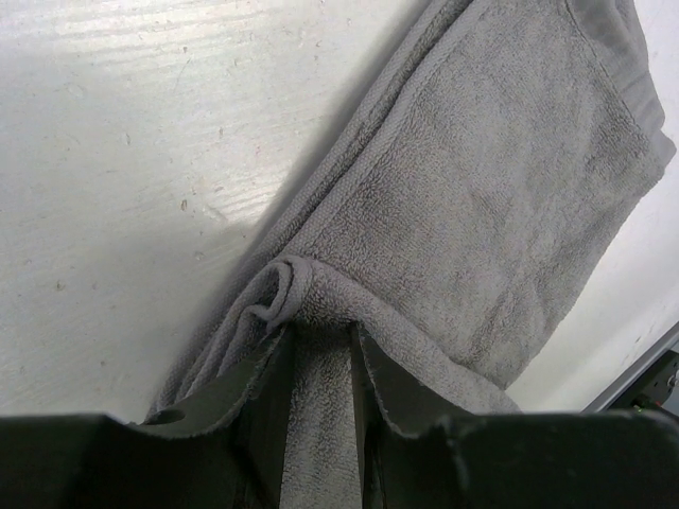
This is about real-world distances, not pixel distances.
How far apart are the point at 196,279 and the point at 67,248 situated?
0.041 m

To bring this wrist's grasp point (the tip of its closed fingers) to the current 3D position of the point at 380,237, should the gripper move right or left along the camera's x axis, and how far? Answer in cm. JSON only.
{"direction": "right", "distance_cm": 2.2}

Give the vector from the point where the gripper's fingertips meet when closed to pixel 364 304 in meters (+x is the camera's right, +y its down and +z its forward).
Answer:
(0.015, -0.007, 0.009)

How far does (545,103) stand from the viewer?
8.25 inches

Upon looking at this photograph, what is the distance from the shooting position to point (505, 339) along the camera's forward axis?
0.232 meters

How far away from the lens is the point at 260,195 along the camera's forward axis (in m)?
0.151

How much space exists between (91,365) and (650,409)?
0.507 meters

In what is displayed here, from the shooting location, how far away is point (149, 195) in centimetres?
13.1

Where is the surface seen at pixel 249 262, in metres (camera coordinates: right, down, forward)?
(-0.036, 0.002, 0.154)

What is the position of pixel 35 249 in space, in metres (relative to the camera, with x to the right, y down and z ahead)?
(-0.091, -0.002, 0.119)

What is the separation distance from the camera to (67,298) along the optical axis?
12.8cm

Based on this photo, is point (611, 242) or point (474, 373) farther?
point (611, 242)

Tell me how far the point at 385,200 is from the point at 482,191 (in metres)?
0.058

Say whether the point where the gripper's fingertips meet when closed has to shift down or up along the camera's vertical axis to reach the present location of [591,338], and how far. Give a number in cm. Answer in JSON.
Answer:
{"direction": "down", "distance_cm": 4.4}

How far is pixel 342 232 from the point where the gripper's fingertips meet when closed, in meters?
0.036

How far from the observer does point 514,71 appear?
192mm

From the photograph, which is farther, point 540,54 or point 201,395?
point 540,54

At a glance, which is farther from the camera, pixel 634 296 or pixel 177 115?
pixel 634 296

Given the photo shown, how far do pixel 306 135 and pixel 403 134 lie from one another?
0.040 metres

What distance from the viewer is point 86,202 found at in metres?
0.122

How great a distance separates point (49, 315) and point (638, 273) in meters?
0.413

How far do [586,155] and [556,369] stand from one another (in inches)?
6.87

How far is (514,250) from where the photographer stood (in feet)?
0.726

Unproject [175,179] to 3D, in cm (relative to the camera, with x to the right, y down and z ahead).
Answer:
(-5.6, -2.5, 13.4)

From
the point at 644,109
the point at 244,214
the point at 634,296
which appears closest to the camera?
the point at 244,214

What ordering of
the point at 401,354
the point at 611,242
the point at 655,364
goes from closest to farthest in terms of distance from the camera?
the point at 401,354 → the point at 611,242 → the point at 655,364

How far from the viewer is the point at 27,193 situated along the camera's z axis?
11.4cm
